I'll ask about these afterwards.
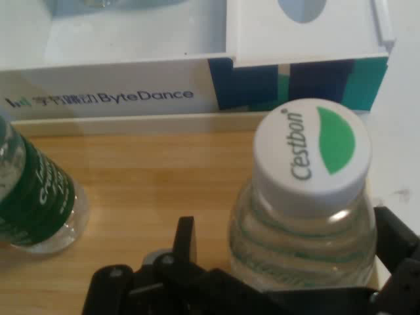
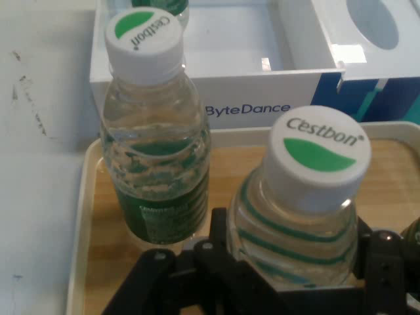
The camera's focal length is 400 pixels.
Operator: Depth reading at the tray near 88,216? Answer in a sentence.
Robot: From the viewpoint of this photo, the tray near 88,216 is 12.4 inches away.
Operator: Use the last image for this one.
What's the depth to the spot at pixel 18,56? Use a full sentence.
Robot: The distance between the camera and the spot at pixel 18,56 comes out to 16.6 inches.
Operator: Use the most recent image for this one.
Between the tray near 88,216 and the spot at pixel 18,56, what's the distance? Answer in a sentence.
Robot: The straight-line distance between the tray near 88,216 and the spot at pixel 18,56 is 8.4 inches.
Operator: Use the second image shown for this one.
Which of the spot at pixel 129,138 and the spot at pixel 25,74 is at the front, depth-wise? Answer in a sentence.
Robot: In the comparison between the spot at pixel 129,138 and the spot at pixel 25,74, the closer to the camera is the spot at pixel 129,138.
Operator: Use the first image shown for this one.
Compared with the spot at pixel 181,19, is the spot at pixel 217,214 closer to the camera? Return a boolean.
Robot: True
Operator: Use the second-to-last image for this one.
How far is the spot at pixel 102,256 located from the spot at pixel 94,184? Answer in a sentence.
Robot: Taking depth into account, the spot at pixel 102,256 and the spot at pixel 94,184 are 2.4 inches apart.
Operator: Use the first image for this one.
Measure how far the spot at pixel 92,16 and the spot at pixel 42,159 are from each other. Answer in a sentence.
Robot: The actual distance between the spot at pixel 92,16 and the spot at pixel 42,159 is close to 8.3 inches.
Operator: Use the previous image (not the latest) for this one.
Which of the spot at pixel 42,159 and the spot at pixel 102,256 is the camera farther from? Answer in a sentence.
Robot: Of the spot at pixel 42,159 and the spot at pixel 102,256, the one with the larger depth is the spot at pixel 102,256.
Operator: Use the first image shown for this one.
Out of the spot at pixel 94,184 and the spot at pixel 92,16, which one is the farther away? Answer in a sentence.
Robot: For the spot at pixel 94,184 versus the spot at pixel 92,16, the deeper object is the spot at pixel 92,16.
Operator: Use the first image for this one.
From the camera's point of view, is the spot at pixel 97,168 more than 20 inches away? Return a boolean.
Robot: False
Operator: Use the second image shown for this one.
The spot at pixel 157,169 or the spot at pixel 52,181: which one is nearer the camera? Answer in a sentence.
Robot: Between the spot at pixel 157,169 and the spot at pixel 52,181, the one more in the foreground is the spot at pixel 157,169.
